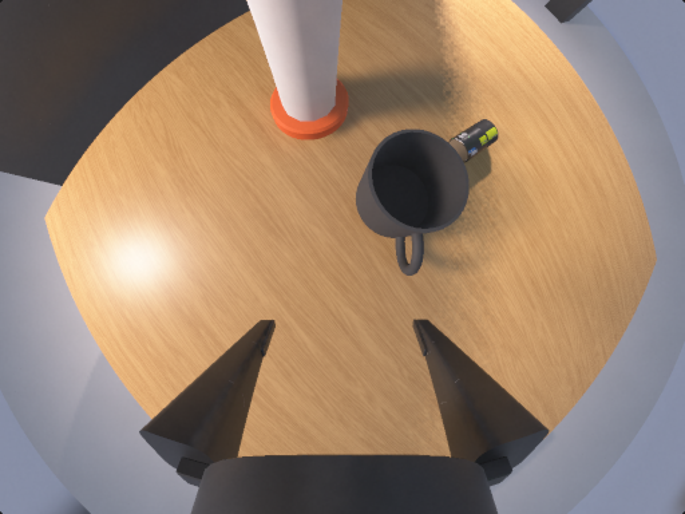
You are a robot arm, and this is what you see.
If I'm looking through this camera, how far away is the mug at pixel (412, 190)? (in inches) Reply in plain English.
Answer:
Around 11.2 inches.
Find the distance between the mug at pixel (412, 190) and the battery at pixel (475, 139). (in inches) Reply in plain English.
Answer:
approx 3.9 inches
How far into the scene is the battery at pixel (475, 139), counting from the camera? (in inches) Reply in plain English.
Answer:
Roughly 10.1 inches from the viewpoint.
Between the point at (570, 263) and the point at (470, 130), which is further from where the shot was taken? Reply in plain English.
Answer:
The farther one is the point at (570, 263).
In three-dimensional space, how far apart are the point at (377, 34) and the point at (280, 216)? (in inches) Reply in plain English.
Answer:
I'd say 11.6 inches.
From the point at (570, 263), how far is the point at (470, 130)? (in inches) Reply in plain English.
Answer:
Estimated: 10.3 inches.
